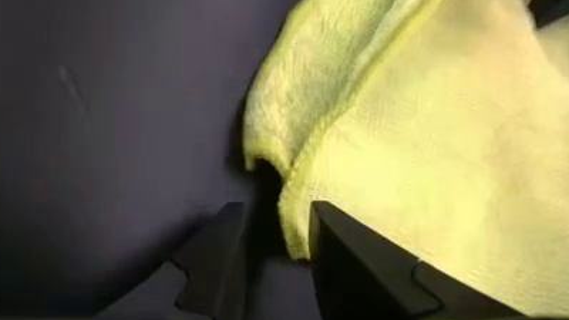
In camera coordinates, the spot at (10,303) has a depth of 9.2 centimetres.
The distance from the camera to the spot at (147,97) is 11.5 centimetres.
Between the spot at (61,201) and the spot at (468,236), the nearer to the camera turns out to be the spot at (61,201).
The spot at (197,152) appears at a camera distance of 11.8 centimetres.
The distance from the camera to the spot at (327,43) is 14.3 centimetres.
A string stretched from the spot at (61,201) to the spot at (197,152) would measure 3.5 centimetres.
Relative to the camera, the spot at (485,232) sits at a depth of 15.4 centimetres.
